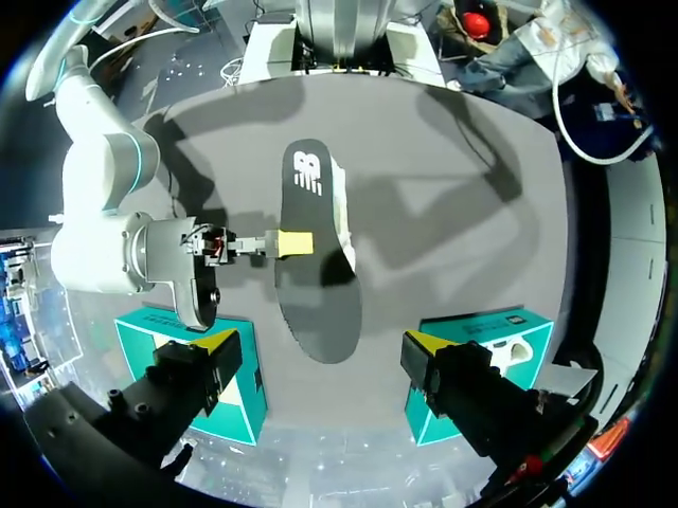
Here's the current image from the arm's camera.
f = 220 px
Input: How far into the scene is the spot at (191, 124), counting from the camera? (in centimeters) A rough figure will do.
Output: 45 centimeters.
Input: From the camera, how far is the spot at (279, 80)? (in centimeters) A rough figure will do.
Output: 44 centimeters.
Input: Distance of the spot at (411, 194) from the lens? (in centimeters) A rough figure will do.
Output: 46 centimeters.
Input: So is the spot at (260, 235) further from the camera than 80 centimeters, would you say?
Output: No.
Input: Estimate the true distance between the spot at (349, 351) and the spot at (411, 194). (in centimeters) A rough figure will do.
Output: 37 centimeters.
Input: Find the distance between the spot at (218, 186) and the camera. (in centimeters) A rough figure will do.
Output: 47 centimeters.
